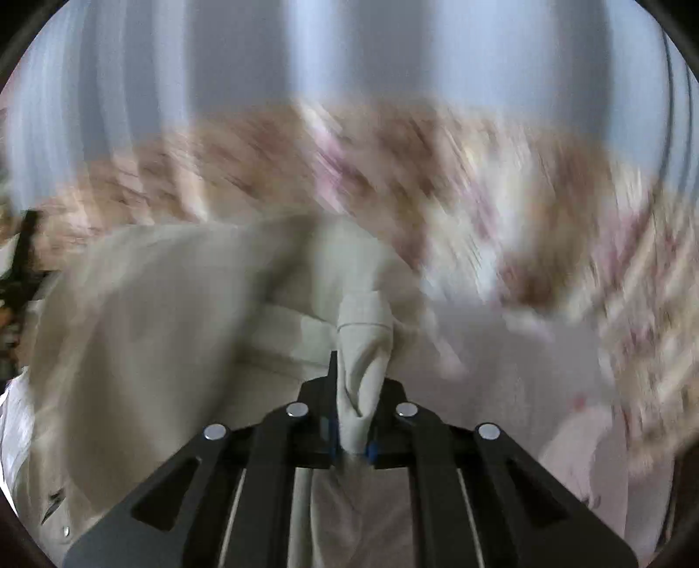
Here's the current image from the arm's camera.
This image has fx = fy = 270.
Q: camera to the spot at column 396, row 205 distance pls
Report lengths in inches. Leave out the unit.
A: 15.7
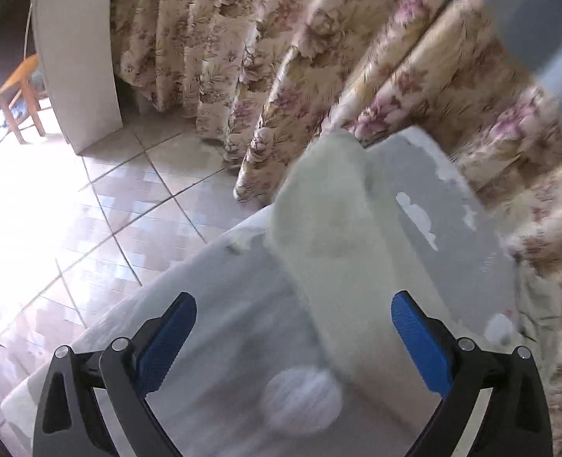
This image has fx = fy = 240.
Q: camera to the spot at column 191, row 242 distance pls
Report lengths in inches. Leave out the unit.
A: 33.6
